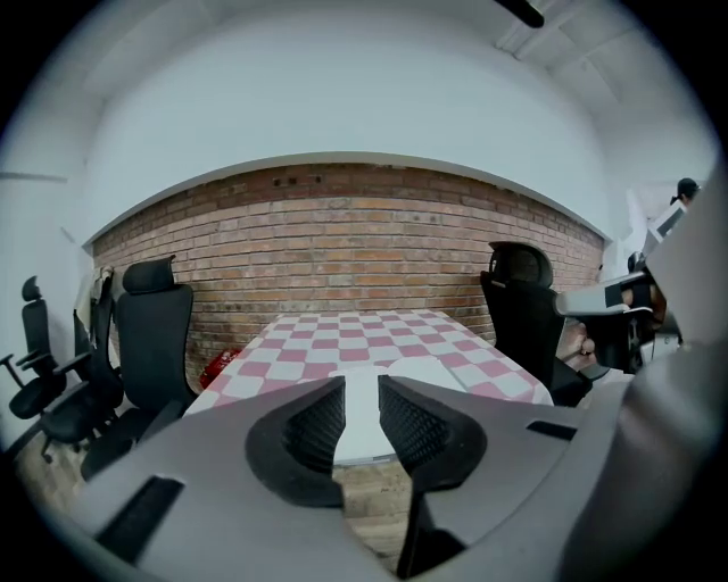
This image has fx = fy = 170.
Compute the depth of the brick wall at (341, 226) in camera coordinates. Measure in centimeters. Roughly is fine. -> About 73 centimeters.
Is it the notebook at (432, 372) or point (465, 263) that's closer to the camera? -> The notebook at (432, 372) is nearer the lens.
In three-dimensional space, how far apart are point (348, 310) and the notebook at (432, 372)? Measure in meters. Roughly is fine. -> About 0.51 meters, straight-line.
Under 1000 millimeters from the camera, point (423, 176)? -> Yes
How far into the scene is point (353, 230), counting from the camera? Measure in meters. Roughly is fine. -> Point (353, 230) sits about 0.74 meters away.
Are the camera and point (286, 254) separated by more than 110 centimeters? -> No
